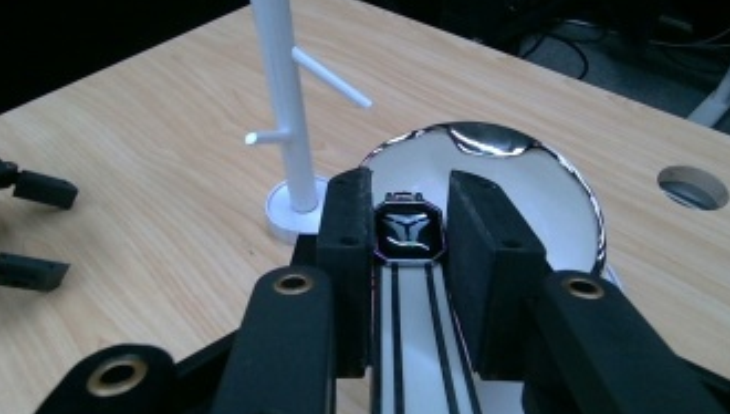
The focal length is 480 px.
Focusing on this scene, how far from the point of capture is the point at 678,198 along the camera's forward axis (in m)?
0.374

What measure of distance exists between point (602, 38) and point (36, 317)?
78.78 inches

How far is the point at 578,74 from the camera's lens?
1.652m

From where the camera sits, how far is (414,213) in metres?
0.122

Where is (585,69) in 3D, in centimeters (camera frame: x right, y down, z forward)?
(77.7, -48.5, 167.1)

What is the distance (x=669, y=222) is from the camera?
345 mm

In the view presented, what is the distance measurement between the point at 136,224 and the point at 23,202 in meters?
0.109

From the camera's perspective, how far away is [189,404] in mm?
64

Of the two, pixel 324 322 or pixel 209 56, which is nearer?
pixel 324 322

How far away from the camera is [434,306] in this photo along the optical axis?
3.59 inches

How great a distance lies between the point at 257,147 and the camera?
426 millimetres

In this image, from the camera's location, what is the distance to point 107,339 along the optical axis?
1.001 feet

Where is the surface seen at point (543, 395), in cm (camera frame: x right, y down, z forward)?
(2.7, 2.8, 7.2)

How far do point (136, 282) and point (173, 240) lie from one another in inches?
1.57

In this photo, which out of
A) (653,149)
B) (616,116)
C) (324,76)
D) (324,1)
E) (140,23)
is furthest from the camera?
(140,23)

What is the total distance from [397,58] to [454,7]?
4.016 feet

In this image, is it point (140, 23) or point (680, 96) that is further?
point (680, 96)
